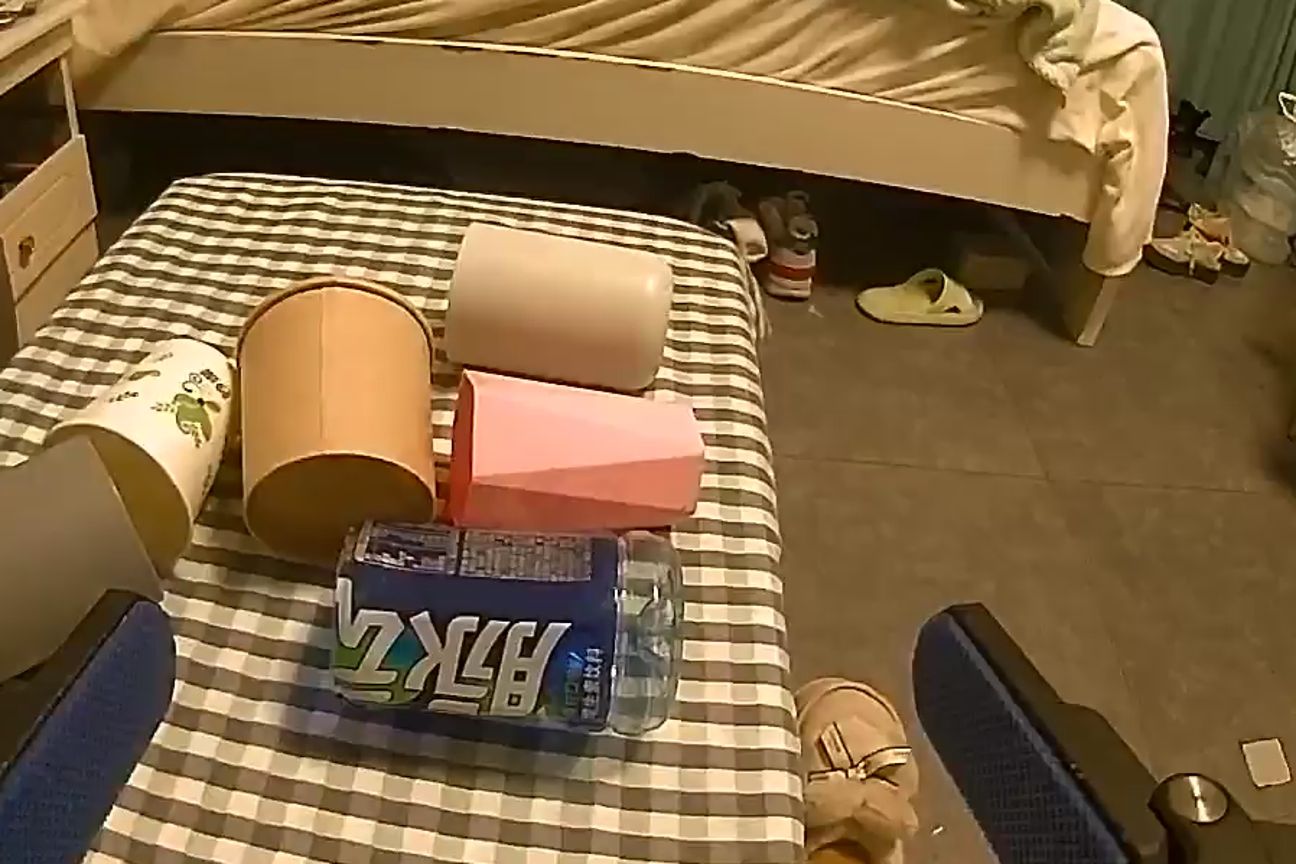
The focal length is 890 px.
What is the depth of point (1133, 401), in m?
1.348
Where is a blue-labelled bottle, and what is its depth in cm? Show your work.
Position in the image: (463, 623)
Endpoints: (335, 621), (681, 635)
Size in pixels = sqrt((681 - 335)**2 + (635 - 621)**2) = 346 px
Real size ~ 10.6 cm
Depth = focal length * real size / size in pixels = 890 * 10.6 / 346 = 27.3 cm
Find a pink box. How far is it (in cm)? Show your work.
Position in the image: (544, 455)
Endpoints: (451, 446), (700, 469)
Size in pixels = sqrt((700 - 451)**2 + (469 - 446)**2) = 250 px
Real size ~ 9.9 cm
Depth = focal length * real size / size in pixels = 890 * 9.9 / 250 = 35.2 cm
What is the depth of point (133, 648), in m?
0.098
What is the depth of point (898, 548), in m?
1.056
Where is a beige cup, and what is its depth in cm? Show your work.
Position in the image: (335, 356)
Endpoints: (241, 423), (428, 419)
Size in pixels = sqrt((428 - 241)**2 + (423 - 419)**2) = 187 px
Real size ~ 7.2 cm
Depth = focal length * real size / size in pixels = 890 * 7.2 / 187 = 34.3 cm
